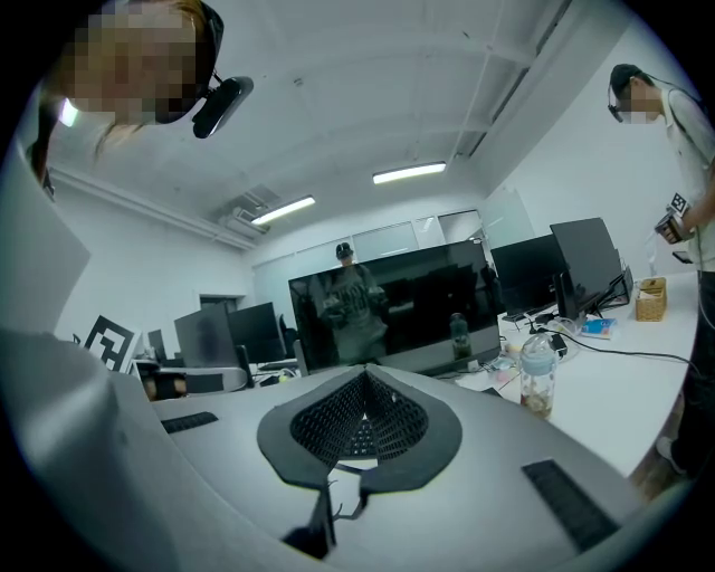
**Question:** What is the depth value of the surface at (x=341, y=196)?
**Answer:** 3.025 meters, roughly.

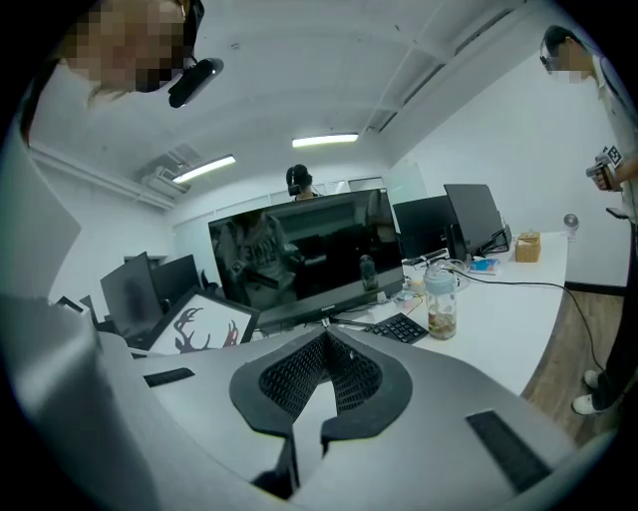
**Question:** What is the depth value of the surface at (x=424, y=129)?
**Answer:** 1.904 meters, roughly.

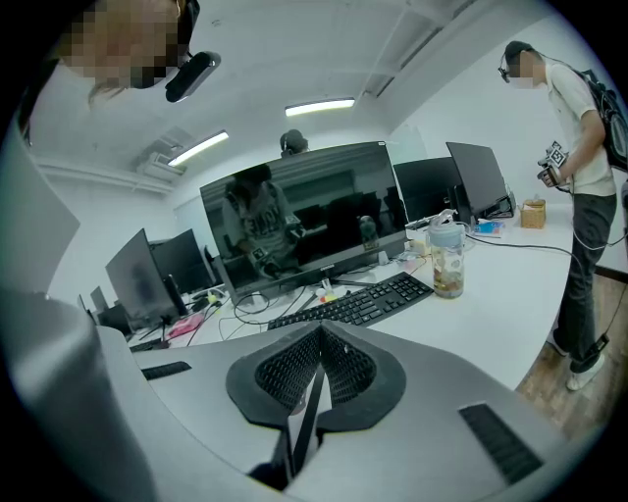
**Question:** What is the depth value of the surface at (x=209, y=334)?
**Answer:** 0.407 meters, roughly.

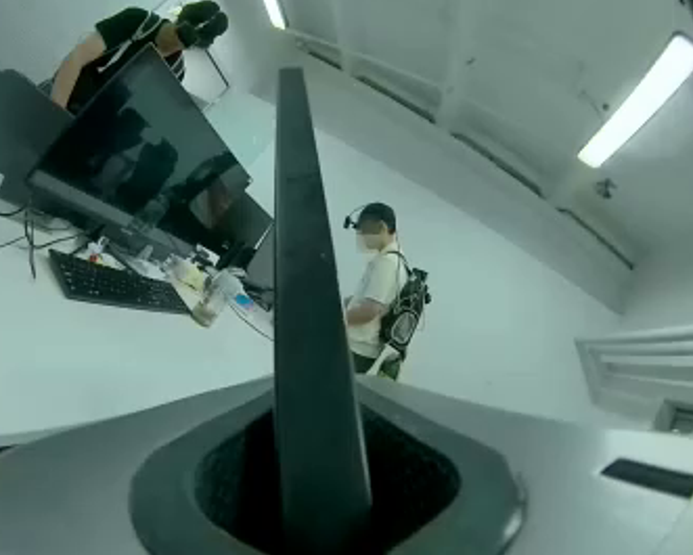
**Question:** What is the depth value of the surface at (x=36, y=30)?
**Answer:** 1.233 meters, roughly.

